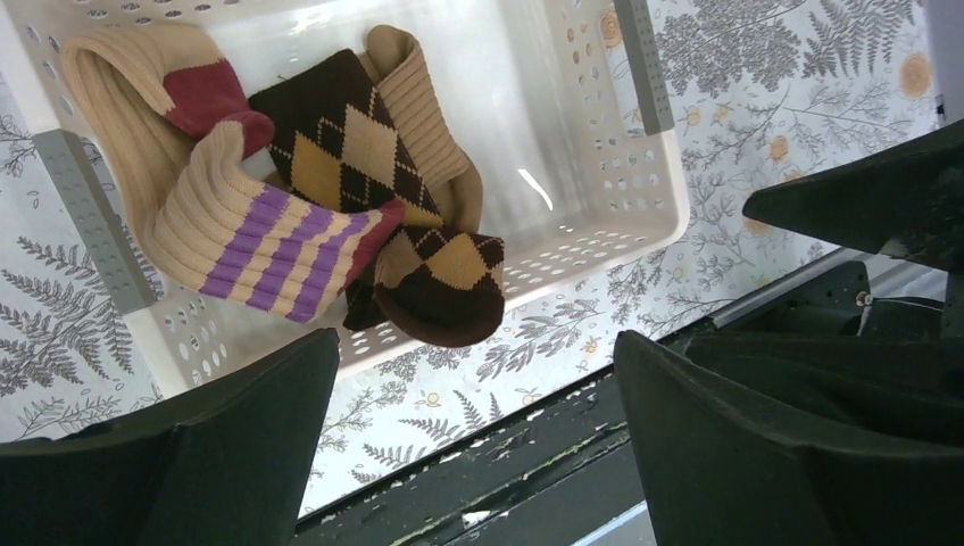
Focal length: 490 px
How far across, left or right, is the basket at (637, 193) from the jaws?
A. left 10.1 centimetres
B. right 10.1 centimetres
B
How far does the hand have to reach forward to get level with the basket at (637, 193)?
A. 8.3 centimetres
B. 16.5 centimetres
B
